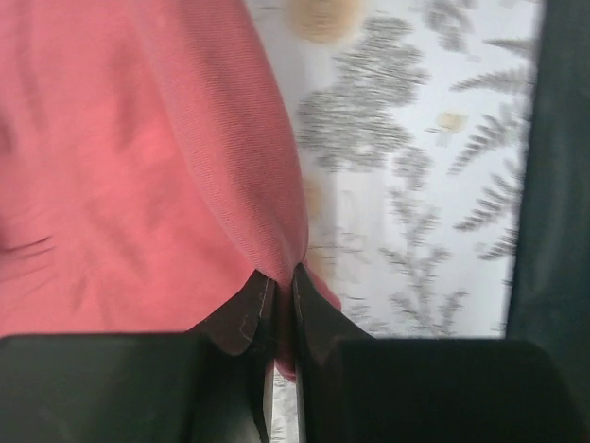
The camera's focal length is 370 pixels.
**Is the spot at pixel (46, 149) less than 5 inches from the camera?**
no

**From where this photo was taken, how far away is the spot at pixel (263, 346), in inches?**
3.5 inches

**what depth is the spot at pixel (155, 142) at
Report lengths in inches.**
7.4 inches

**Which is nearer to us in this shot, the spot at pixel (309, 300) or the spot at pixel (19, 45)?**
the spot at pixel (309, 300)

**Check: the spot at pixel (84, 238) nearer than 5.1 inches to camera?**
no

